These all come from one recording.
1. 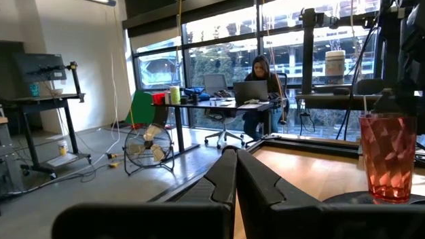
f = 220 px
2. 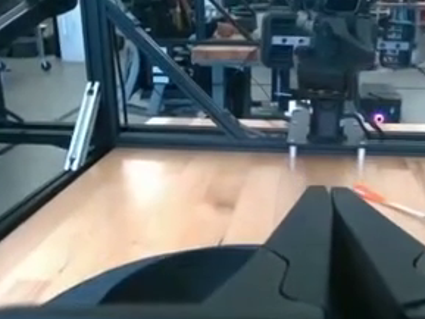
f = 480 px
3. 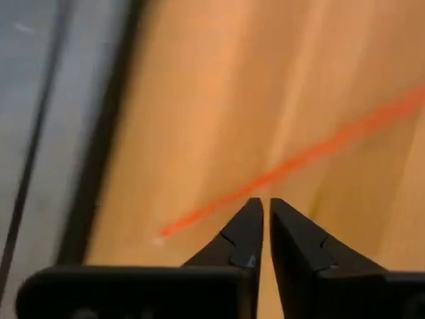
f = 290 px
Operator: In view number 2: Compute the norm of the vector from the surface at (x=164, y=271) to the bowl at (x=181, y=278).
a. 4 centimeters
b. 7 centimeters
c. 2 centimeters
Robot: c
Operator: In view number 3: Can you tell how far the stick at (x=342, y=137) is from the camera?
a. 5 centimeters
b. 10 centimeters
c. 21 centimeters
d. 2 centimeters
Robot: c
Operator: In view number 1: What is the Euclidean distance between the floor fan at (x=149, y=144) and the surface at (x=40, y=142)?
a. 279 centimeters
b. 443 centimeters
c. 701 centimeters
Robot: a
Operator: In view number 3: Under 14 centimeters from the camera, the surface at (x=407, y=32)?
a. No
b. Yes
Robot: a
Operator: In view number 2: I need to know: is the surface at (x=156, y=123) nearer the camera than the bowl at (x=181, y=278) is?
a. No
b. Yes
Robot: a
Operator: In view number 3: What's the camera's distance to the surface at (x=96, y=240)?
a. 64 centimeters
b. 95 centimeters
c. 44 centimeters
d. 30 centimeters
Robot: d
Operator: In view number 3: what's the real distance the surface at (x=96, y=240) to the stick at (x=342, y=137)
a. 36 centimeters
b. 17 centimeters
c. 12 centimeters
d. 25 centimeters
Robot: d
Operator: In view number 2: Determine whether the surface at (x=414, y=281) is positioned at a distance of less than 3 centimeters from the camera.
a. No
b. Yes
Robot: a
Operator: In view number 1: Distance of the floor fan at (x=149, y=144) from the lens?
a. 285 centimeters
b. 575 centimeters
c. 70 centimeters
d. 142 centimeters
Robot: a
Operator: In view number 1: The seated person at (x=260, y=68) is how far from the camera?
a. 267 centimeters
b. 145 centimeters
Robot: a
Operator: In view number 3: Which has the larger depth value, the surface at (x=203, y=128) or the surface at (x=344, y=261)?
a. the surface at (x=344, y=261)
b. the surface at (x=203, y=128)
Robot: b
